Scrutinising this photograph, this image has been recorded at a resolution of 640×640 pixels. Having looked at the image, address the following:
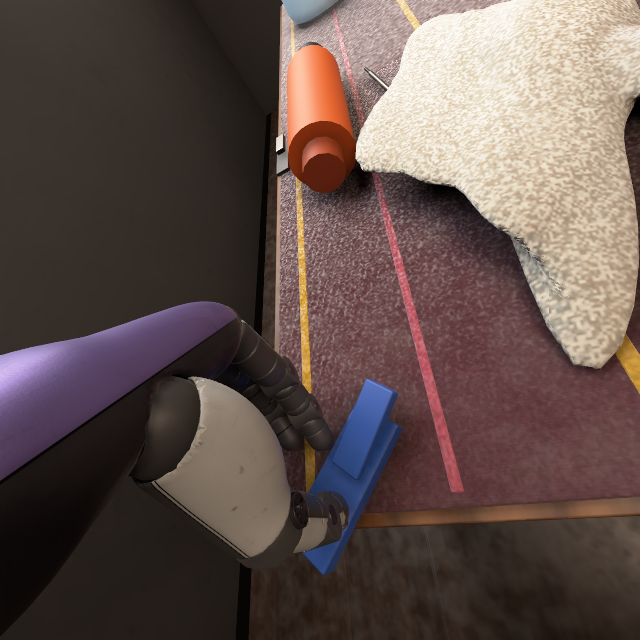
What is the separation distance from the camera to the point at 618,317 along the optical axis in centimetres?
22.7

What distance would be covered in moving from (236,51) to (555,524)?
3.05 m

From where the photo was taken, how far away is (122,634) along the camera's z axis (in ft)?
2.29

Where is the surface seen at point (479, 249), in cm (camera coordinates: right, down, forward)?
(16.4, -7.3, 32.0)

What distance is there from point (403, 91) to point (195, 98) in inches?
68.24

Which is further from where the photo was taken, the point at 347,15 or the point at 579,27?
the point at 347,15

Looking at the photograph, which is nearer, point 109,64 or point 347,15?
point 347,15

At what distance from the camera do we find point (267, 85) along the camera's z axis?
7.904 feet

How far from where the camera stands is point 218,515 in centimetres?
12.4

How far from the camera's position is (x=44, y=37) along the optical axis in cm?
98.0

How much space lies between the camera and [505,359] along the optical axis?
10.37 inches

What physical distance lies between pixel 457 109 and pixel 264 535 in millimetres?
430

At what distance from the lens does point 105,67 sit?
1.17 metres

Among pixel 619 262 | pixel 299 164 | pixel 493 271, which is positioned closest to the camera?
pixel 619 262

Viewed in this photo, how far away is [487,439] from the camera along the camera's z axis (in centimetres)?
24.5

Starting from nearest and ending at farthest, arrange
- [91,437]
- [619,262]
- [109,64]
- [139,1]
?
1. [91,437]
2. [619,262]
3. [109,64]
4. [139,1]

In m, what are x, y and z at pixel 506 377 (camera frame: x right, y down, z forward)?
(0.154, 0.048, 0.257)

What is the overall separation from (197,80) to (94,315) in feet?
5.28

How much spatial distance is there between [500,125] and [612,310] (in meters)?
0.20

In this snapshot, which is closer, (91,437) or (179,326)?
(91,437)

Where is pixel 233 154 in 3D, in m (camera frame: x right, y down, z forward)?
(-0.519, -0.994, 1.864)

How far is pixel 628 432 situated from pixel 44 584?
0.30m

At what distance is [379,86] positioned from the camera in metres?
0.55
